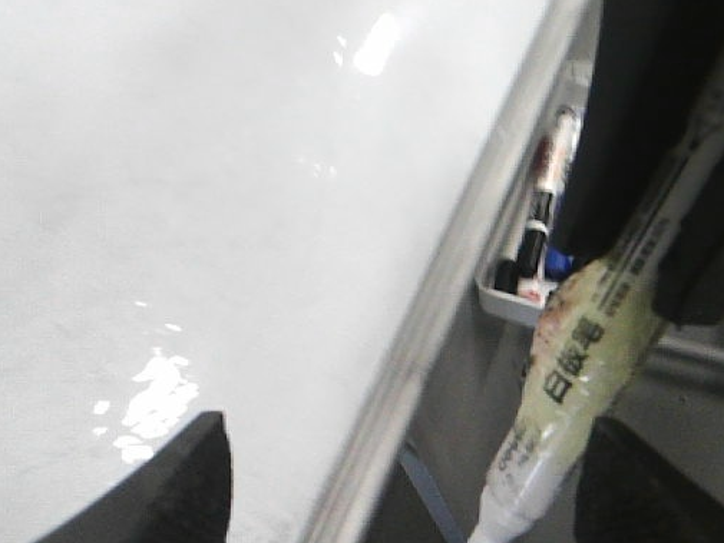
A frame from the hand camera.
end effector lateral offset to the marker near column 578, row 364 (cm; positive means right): 3.4
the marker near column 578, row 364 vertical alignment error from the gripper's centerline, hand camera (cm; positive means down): -0.6
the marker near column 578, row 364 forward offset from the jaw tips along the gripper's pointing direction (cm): 2.2
